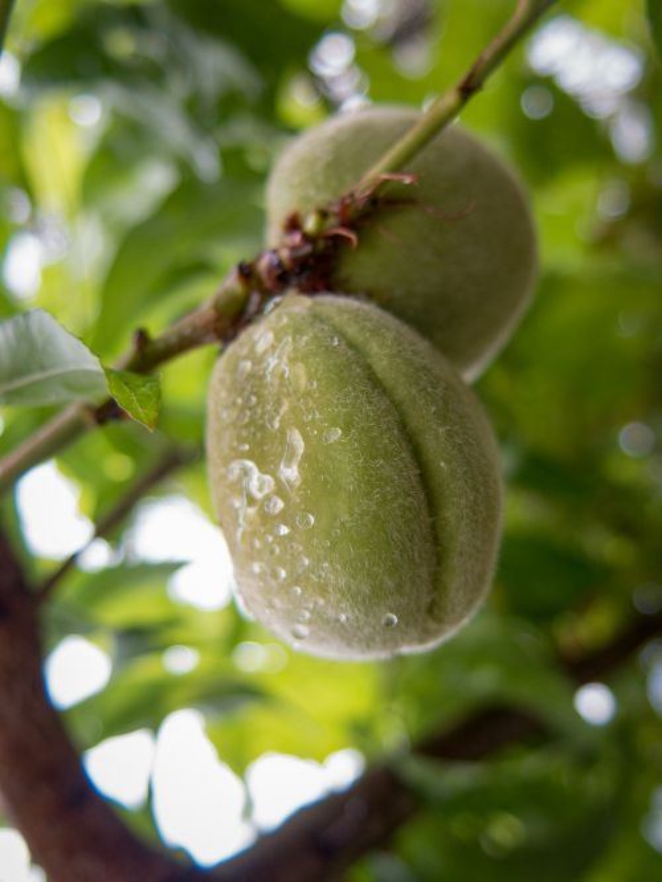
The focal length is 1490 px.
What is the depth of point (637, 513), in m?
0.31
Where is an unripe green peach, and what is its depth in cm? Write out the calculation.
Position in the image: (352, 480)
Edges: (294, 294), (405, 652)
Span in the image = √((405 - 294)² + (652 - 294)²) = 375 px
Real span ≈ 4.3 cm
Depth = focal length · real span / span in the image = 1490 · 4.3 / 375 = 17.1 cm
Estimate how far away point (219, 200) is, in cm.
25.1
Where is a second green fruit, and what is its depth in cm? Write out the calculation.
Position in the image: (426, 237)
Edges: (307, 131), (519, 317)
Span in the image = √((519 - 307)² + (317 - 131)²) = 282 px
Real span ≈ 3.6 cm
Depth = focal length · real span / span in the image = 1490 · 3.6 / 282 = 19.0 cm
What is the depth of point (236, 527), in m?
0.17
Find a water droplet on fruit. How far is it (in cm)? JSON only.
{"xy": [291, 458], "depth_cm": 16.9}
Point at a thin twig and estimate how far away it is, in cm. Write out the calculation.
Position in the image: (121, 511)
Edges: (36, 595), (187, 449)
Span in the image = √((187 - 36)² + (595 - 449)²) = 210 px
Real span ≈ 3.7 cm
Depth = focal length · real span / span in the image = 1490 · 3.7 / 210 = 26.3 cm
